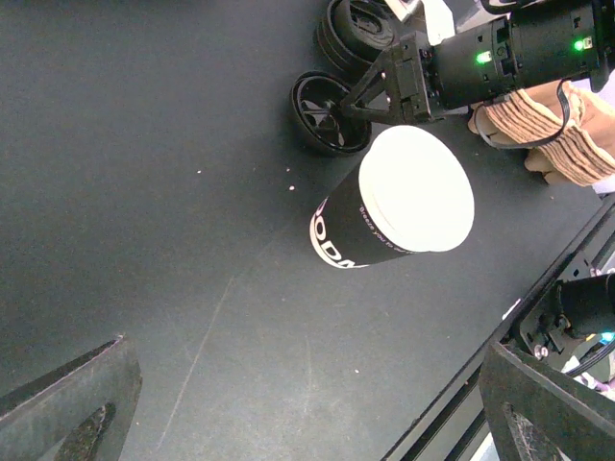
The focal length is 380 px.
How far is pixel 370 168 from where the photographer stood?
9.37 inches

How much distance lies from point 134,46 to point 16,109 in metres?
0.10

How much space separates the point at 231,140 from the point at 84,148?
109 mm

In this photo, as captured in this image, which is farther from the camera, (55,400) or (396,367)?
(396,367)

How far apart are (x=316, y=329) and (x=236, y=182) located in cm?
13.5

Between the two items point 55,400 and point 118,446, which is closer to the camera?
point 55,400

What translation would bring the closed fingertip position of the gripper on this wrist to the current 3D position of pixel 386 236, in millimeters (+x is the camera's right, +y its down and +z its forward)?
(49, -31, 147)

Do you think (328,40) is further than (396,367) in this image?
Yes

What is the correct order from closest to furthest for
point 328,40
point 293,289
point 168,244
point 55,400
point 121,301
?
point 55,400, point 121,301, point 168,244, point 293,289, point 328,40

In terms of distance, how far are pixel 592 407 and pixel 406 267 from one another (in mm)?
307

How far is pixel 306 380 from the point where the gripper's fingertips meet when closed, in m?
0.20

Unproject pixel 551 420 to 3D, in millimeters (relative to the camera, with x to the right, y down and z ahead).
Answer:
(44, 34, 68)

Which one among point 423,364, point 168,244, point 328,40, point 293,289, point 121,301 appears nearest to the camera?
point 121,301

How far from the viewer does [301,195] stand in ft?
1.09

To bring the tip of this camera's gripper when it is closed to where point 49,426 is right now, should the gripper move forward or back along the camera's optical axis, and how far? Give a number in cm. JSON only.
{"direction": "back", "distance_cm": 3.1}

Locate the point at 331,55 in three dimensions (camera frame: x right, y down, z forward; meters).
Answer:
(0.024, -0.191, 0.402)

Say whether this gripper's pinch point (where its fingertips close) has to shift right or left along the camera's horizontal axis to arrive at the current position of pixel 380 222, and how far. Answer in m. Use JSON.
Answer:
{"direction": "right", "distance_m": 0.044}

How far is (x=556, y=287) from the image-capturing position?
0.44 meters

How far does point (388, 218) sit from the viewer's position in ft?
0.78

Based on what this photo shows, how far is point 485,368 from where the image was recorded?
9.3 centimetres

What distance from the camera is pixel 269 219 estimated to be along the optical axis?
1.023 feet

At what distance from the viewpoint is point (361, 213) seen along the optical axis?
24.5 cm

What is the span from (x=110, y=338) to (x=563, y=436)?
0.24 m

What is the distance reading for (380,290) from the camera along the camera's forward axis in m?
0.34

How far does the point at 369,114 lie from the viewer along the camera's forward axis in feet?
1.13

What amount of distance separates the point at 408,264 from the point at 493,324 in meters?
0.12

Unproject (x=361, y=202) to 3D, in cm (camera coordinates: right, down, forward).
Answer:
(3.3, -2.0, 24.0)
